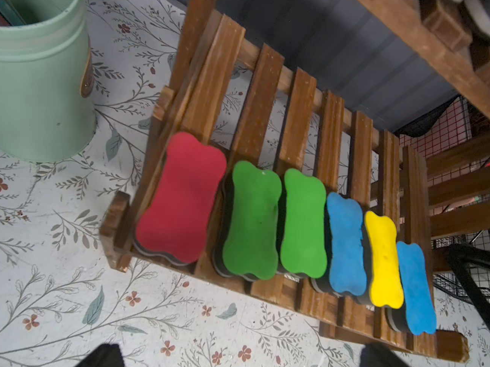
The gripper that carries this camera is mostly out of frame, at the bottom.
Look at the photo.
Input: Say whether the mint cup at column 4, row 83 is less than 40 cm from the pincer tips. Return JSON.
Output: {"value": true}
